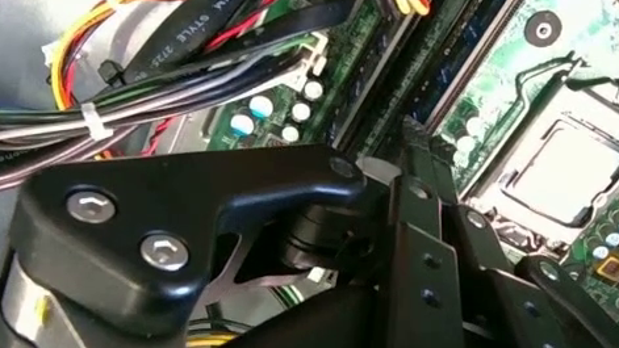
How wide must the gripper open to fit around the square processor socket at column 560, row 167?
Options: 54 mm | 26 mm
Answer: 54 mm
